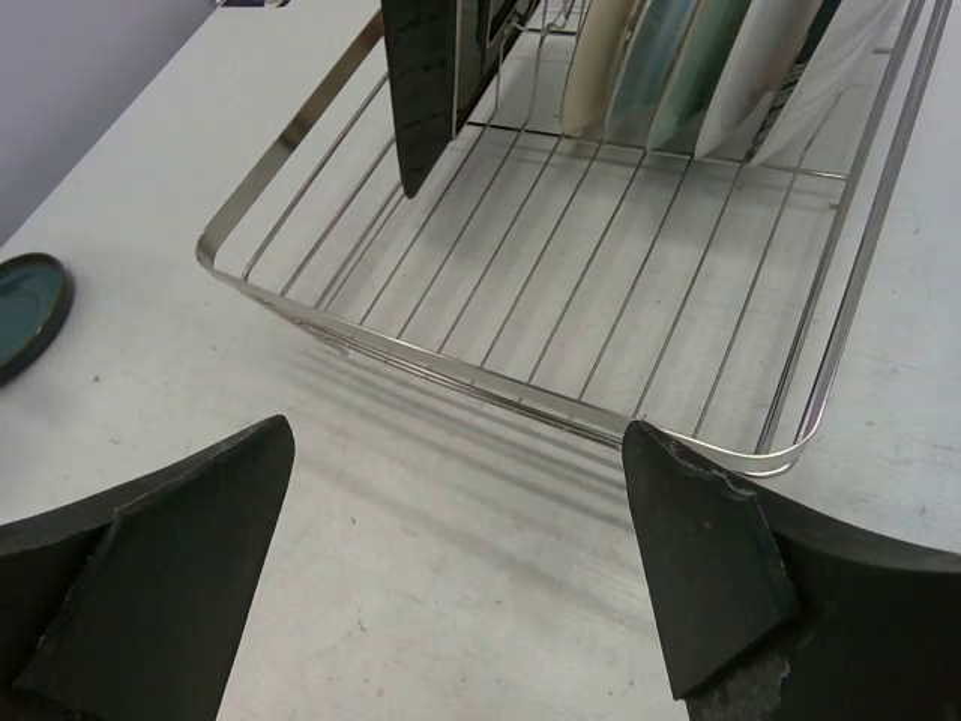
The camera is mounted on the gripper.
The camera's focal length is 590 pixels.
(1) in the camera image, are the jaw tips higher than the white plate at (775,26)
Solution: no
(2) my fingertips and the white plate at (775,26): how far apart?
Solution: roughly 22.9 centimetres
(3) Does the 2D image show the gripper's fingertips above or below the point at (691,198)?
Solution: below
